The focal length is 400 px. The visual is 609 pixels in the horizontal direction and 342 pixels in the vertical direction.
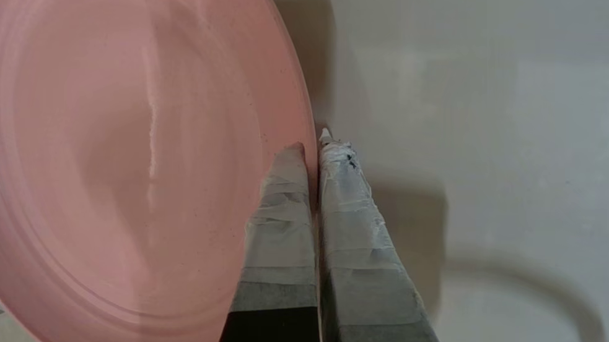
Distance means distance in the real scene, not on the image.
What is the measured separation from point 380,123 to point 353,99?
15mm

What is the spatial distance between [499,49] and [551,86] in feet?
0.068

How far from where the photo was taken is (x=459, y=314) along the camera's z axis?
0.528 feet

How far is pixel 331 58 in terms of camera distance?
0.161 metres

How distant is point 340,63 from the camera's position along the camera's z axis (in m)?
0.160

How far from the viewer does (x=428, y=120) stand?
15.3cm

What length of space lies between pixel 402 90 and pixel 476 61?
0.027 metres

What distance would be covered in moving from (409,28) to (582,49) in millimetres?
55

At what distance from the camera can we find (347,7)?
15.6cm

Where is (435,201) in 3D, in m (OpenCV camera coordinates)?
(0.051, 0.012, 0.158)

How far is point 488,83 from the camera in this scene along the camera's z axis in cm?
14.5

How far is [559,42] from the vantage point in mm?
135

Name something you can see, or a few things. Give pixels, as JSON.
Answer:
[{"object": "plate", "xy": [98, 154]}]

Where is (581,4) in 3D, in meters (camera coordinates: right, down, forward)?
(0.088, -0.053, 0.131)

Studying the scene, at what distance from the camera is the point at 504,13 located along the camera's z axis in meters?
0.139
